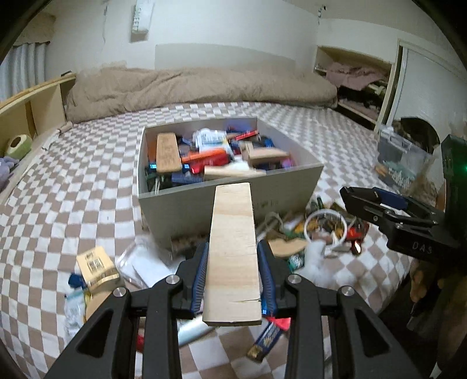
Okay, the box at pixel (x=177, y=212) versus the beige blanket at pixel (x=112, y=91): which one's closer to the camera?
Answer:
The box
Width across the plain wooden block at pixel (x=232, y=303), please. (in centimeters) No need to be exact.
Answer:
3 centimeters
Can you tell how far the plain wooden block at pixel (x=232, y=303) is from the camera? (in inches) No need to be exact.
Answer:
3 inches
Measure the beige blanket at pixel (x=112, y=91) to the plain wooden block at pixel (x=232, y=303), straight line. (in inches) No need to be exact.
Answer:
42 inches
